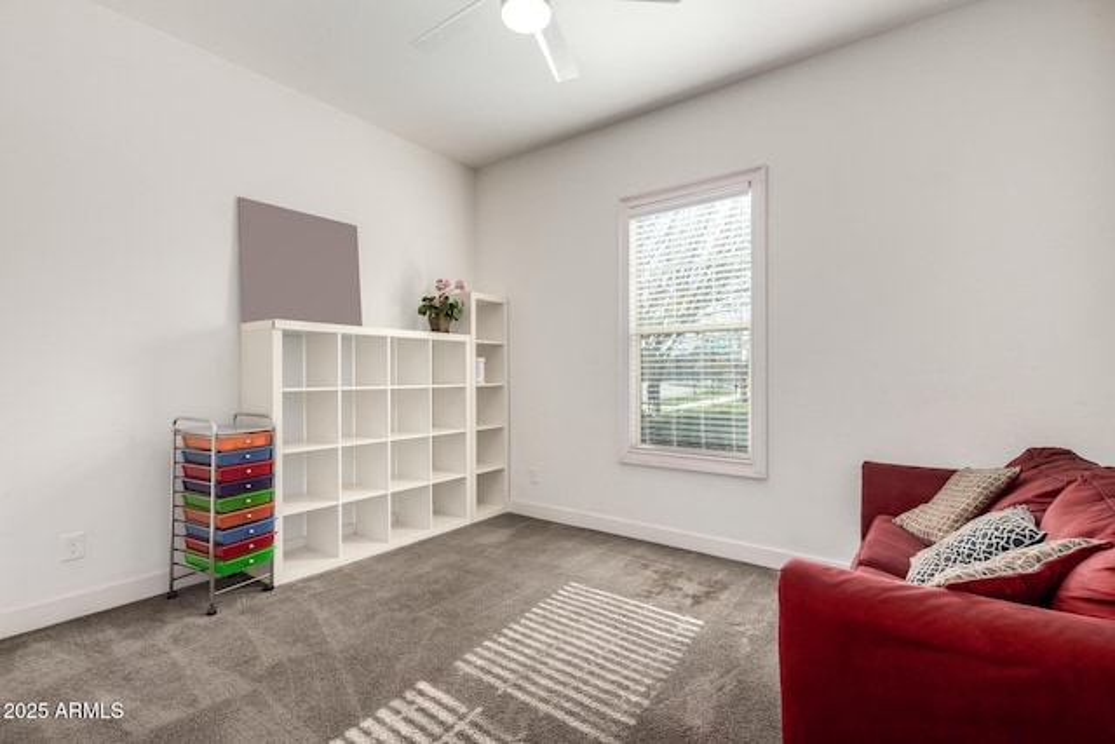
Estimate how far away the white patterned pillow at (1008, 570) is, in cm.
112.6
